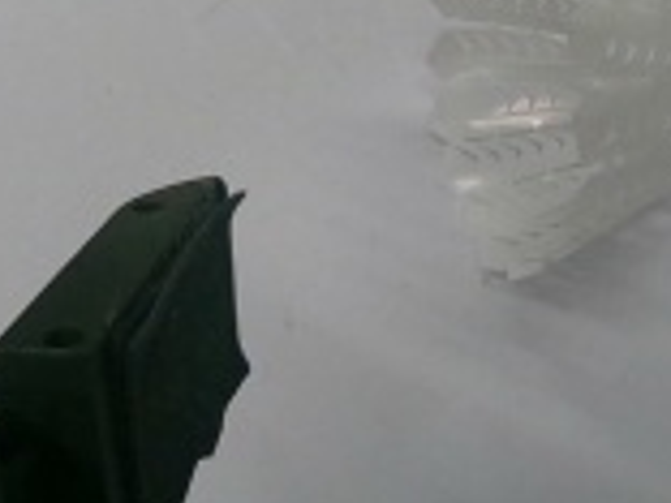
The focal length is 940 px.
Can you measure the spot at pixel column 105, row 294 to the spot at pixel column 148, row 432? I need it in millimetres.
roughly 12mm
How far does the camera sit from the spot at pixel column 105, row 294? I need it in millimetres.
Looks like 78mm.
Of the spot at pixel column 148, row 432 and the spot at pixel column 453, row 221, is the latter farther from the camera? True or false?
true
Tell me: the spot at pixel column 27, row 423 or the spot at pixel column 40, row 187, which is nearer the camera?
Pretty sure it's the spot at pixel column 27, row 423.
